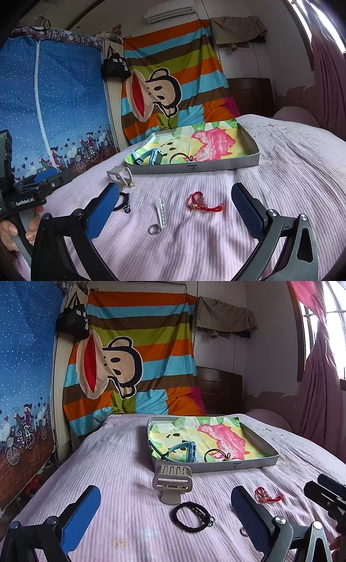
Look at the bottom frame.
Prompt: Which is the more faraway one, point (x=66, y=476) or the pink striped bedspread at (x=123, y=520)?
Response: Point (x=66, y=476)

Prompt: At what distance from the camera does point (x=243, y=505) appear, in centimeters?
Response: 8.1 cm

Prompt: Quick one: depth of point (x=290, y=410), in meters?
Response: 1.086 m

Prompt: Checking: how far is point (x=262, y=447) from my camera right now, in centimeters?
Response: 44.1 cm

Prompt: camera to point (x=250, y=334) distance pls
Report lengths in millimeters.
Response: 1669 mm

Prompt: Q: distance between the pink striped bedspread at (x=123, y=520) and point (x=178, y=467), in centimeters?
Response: 11.9 cm

